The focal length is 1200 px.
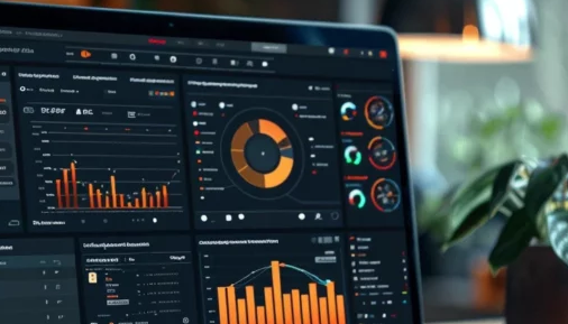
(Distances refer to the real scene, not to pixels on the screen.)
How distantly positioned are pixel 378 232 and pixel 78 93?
1.06ft

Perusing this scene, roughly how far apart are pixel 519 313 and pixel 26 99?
586 millimetres

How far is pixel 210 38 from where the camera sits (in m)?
1.12

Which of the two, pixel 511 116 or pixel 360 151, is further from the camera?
pixel 511 116

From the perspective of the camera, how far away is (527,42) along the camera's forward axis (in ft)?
5.79

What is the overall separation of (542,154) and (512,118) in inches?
5.1

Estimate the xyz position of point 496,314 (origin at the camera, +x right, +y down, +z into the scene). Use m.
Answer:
(0.52, 0.37, 2.92)

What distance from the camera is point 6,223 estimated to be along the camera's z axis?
98cm

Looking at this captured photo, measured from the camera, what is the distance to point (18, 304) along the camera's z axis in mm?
963

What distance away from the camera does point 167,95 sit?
3.56 feet

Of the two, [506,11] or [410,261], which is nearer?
[410,261]

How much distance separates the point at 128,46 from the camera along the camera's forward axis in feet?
3.55

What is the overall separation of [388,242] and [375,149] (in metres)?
0.09

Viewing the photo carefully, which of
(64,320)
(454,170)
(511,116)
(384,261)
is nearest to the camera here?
(64,320)

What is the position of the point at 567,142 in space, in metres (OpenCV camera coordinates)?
(0.79, -0.05, 3.39)

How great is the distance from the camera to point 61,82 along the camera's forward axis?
3.40 ft

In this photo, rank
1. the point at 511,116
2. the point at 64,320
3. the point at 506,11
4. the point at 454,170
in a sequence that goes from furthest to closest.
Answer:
the point at 454,170, the point at 511,116, the point at 506,11, the point at 64,320

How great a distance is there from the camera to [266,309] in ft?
3.55

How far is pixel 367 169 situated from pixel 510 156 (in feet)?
7.06

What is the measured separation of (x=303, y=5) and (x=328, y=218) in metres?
3.19

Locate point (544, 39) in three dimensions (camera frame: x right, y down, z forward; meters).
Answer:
(0.77, -0.36, 3.58)

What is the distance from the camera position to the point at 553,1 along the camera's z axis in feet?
11.7

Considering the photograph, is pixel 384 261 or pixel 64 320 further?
pixel 384 261
